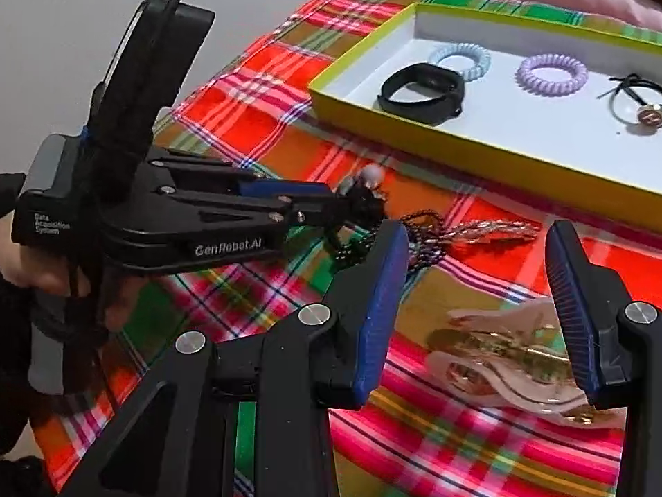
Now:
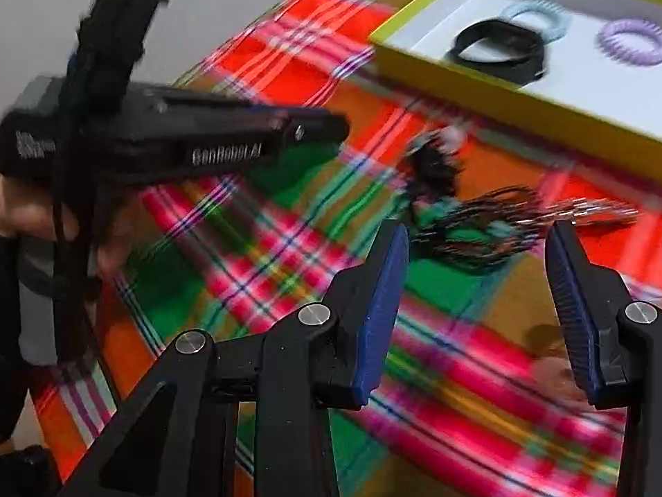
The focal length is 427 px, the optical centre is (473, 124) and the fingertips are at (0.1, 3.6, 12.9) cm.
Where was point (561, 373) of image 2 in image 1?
[449, 370]
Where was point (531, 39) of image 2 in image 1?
[451, 80]
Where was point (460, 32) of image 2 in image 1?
[388, 78]
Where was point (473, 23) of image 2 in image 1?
[401, 69]
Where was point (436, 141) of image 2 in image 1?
[362, 178]
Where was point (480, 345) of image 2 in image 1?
[394, 349]
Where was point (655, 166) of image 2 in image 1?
[554, 187]
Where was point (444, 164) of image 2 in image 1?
[372, 198]
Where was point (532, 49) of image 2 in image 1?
[449, 89]
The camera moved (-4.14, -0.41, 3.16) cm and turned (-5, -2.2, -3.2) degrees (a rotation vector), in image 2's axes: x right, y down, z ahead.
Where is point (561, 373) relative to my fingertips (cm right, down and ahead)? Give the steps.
Same point in image 1: (449, 370)
Lens distortion: too large to triangulate
Depth ~ 13.8 cm
Right of the camera ~ 3.3 cm
Down from the camera ~ 9.3 cm
Offset = (right, down, depth) - fingertips = (3.3, 9.3, 13.8) - (0.1, 3.6, 12.9) = (3.2, 5.7, 0.9) cm
Between the fingers? no
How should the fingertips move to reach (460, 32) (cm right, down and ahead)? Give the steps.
Same point in image 1: (388, 78)
Lens distortion: small
With the camera's turn undone = (388, 78) rotated by (5, 2.2, 3.2) degrees = (408, 36)
Shift in x = 408 - 460 = -52 px
Pixels from centre = 408 - 473 = -65 px
Depth = (focal length * move right - pixels from centre * move ahead) / shift = (427 * (-4.14) - (-65) * 3.16) / (-52) = (-1767.78 - (-205.4)) / (-52) = -1562.38 / (-52) = 30.0 cm
Right of the camera = (x - centre x) * depth / focal length = (460 - 473) * 30.0 / 427 = -0.9 cm
Down from the camera = (y - centre y) * depth / focal length = (32 - 124) * 30.0 / 427 = -6.5 cm
Offset = (right, down, depth) - fingertips = (-0.9, -6.5, 30.0) - (0.1, 3.6, 12.9) = (-1.0, -10.1, 17.1) cm
Between the fingers? no
